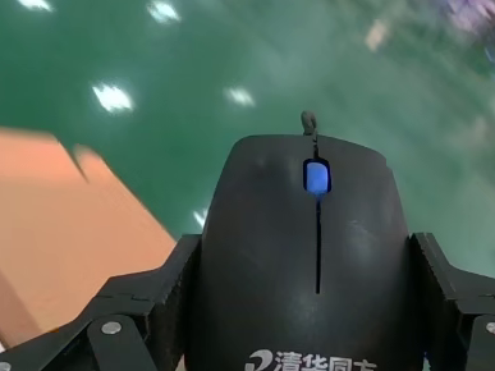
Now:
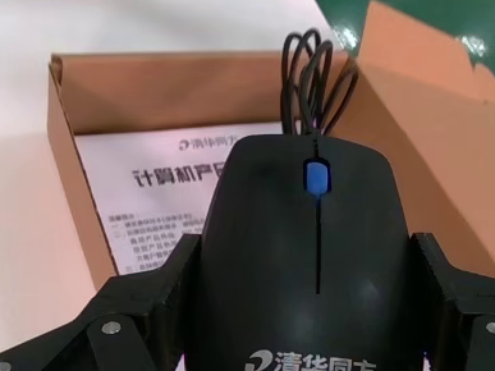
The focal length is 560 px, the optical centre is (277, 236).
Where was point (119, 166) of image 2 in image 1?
out of view
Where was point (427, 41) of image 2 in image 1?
[14, 147]
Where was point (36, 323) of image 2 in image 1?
out of view
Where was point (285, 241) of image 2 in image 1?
moved
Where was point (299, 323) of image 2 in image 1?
moved
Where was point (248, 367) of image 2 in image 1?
moved
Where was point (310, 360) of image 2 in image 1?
moved
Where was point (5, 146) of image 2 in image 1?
out of view
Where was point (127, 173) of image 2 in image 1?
out of view
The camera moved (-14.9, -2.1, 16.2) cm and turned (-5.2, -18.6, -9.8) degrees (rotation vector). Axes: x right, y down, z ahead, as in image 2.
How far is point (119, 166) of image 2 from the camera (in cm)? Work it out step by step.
In image 1: out of view, so can't triangulate
Depth ≈ 28.8 cm
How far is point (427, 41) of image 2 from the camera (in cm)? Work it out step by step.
In image 1: (14, 147)
Lens distortion: small
Corrected for the turn = (14, 147) rotated by (5.2, 18.6, 9.8) degrees = (230, 78)
Disparity in x = 230 − 427 = -197 px
Pixels from centre = 230 − 277 = -47 px
Depth = (focal length × move right − pixels from centre × move ahead) ÷ disparity = (560 × (-14.9) − (-47) × 16.2) ÷ (-197) = (-8344 − (-761.4)) ÷ (-197) = -7582.6 ÷ (-197) = 38.5 cm
